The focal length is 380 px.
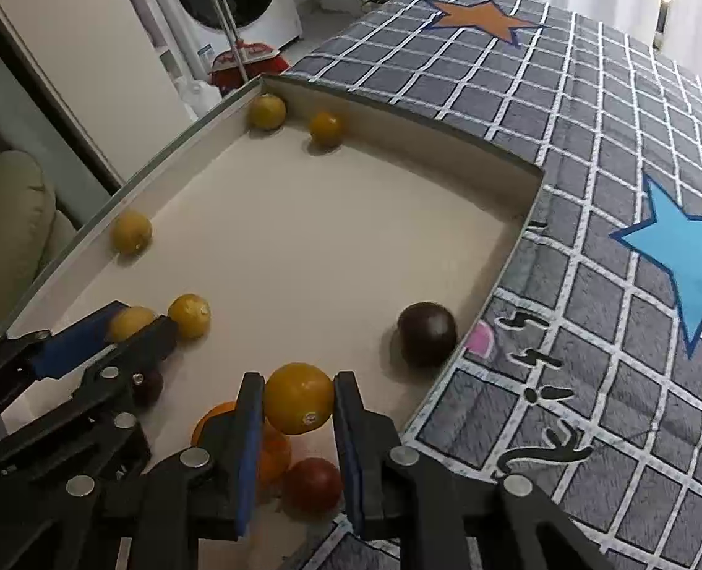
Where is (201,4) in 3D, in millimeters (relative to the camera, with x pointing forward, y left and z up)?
(935, 454, 940)

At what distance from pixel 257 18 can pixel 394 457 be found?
157.6cm

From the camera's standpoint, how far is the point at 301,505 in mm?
124

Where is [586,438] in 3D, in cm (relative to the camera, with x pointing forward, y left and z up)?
(13.9, -11.0, -6.8)

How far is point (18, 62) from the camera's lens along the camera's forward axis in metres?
0.45

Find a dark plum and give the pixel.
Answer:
(426,334)

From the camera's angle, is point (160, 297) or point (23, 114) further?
point (23, 114)

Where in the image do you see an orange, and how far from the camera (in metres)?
(298, 397), 0.106 metres

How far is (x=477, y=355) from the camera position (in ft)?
0.55

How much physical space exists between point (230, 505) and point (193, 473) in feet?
0.03

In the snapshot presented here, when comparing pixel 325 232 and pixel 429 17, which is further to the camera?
pixel 429 17

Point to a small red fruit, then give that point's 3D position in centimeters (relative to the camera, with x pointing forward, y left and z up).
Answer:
(313, 486), at (12.5, 1.2, -7.3)

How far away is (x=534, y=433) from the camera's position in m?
0.14

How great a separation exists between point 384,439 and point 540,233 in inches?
6.37

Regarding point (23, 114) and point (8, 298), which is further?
point (23, 114)

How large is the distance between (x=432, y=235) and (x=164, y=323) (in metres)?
0.14

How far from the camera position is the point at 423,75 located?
28.1 cm

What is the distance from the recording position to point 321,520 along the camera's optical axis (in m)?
0.13

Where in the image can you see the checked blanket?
(615,115)

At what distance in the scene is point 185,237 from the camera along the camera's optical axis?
216 mm

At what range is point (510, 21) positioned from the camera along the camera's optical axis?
33.8cm
